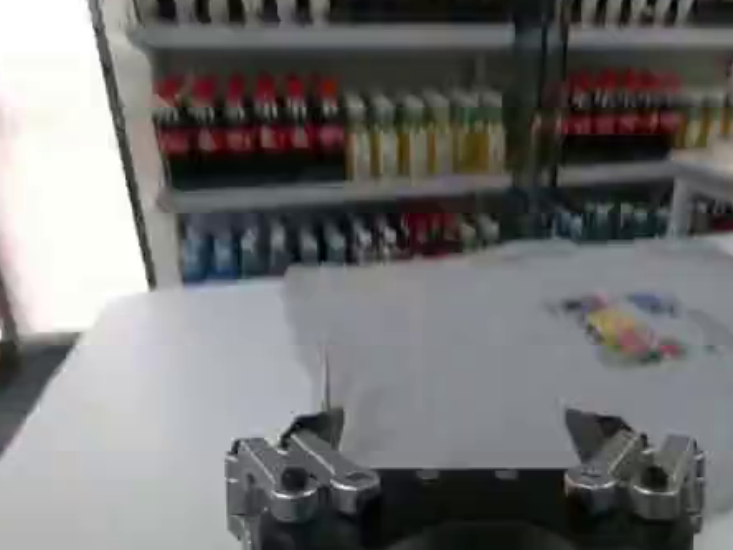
Seen from the camera, of pixel (180,212) and pixel (212,423) the further one is pixel (180,212).
distance from pixel (17,147) to pixel (428,312) is roughly 176.9 centimeters
Between pixel (557,190) and pixel (428,312), the one that comes first in depth is pixel (428,312).
